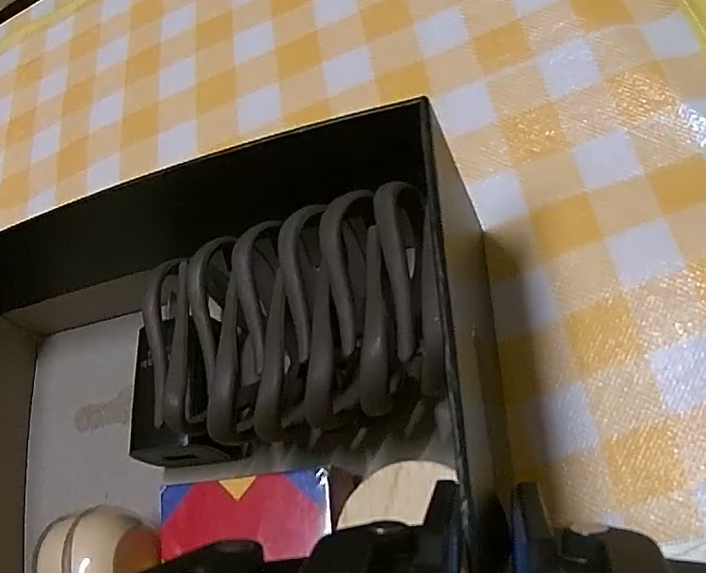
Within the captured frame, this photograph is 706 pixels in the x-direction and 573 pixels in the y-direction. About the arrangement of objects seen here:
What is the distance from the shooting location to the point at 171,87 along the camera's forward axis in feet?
1.005

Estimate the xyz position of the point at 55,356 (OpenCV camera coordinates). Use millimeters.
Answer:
(-123, 26, 269)

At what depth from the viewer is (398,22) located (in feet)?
0.877

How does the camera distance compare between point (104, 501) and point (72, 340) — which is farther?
point (72, 340)

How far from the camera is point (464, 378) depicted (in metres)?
0.133

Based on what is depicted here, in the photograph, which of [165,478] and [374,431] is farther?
[165,478]

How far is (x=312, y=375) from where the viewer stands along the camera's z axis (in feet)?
0.550

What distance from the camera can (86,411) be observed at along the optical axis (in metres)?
0.252

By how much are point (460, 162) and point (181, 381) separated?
0.117 m

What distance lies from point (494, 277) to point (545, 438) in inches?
2.10

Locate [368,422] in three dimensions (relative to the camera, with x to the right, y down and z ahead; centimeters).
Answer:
(0.4, 3.7, 18.7)

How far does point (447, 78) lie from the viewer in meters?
0.248

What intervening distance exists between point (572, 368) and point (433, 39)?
14.1cm

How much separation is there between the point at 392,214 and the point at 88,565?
0.425 ft

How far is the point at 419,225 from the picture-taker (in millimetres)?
178

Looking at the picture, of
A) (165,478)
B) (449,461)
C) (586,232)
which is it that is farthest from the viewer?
(165,478)

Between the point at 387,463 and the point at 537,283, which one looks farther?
the point at 537,283

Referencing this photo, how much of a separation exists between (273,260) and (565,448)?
9.5cm

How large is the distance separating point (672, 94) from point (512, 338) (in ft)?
0.319

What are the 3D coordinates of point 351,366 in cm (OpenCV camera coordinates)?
(0.0, 1.9, 16.7)

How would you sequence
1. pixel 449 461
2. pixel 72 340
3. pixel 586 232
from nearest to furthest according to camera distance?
pixel 449 461, pixel 586 232, pixel 72 340

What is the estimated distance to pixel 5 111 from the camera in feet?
1.143

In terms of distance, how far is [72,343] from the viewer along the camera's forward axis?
0.878 feet
